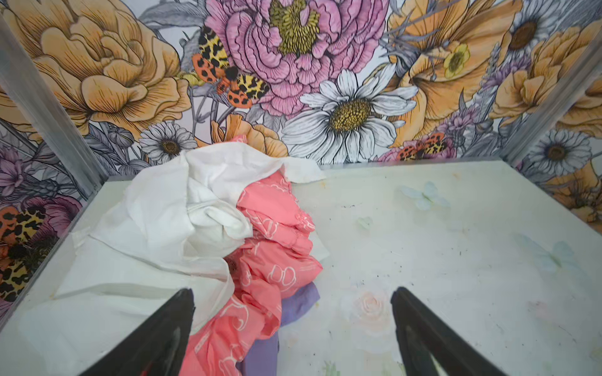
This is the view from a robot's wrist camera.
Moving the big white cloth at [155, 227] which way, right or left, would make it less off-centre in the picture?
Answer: right
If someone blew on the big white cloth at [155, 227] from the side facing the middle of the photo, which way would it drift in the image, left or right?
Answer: left
